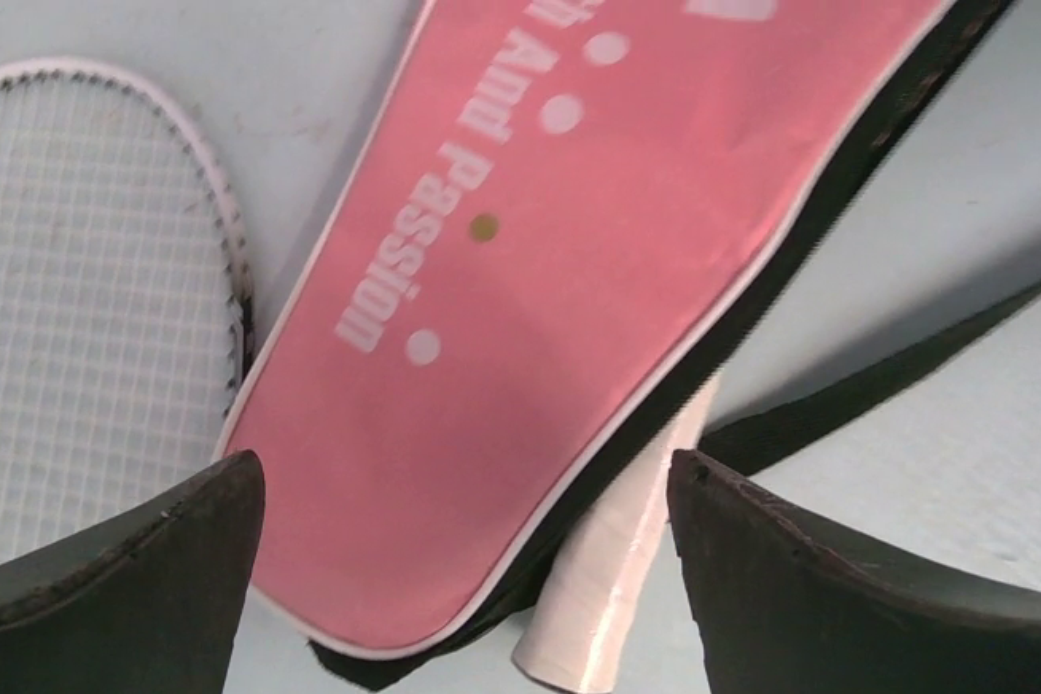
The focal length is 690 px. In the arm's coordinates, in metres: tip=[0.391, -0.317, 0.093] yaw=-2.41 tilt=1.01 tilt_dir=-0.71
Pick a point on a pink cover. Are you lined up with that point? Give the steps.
Pink cover: pixel (607, 134)
Going straight down, the gripper lands at: (501, 465)
Offset right in the image ≈ 0.032 m
Offset up in the image ≈ 0.092 m
Image right, in the arm's axes = (cos(yaw), sin(yaw)) = (cos(-2.41), sin(-2.41)) = (-0.744, -0.668)
Image up, in the arm's axes = (-sin(yaw), cos(yaw)) = (0.668, -0.744)
Move = offset right × image right + offset up × image up = 0.032 × (-0.744, -0.668) + 0.092 × (0.668, -0.744) = (0.038, -0.090) m
New position = tip + move = (0.391, -0.317) + (0.038, -0.090) = (0.429, -0.407) m
Length of the move = √(0.038² + (-0.090)²) = 0.098 m
Lined up (within 0.02 m)? 0.098 ≥ 0.02, so no
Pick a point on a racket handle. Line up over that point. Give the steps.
Racket handle: pixel (570, 648)
Going straight down, the gripper lands at: (501, 465)
Offset right in the image ≈ 0.018 m
Offset up in the image ≈ -0.051 m
Image right, in the arm's axes = (cos(yaw), sin(yaw)) = (cos(-2.41), sin(-2.41)) = (-0.744, -0.668)
Image up, in the arm's axes = (-sin(yaw), cos(yaw)) = (0.668, -0.744)
Move = offset right × image right + offset up × image up = 0.018 × (-0.744, -0.668) + (-0.051) × (0.668, -0.744) = (-0.047, 0.026) m
New position = tip + move = (0.391, -0.317) + (-0.047, 0.026) = (0.344, -0.291) m
Length of the move = √((-0.047)² + 0.026²) = 0.054 m
Lined up already (within 0.02 m)? 0.054 ≥ 0.02, so no
